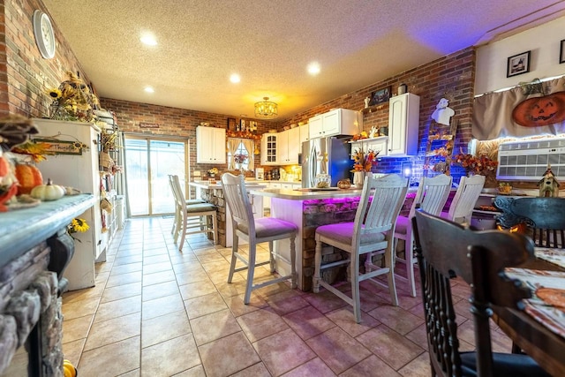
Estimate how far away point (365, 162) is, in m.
2.594
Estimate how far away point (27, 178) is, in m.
0.844
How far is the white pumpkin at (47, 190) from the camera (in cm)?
86.3
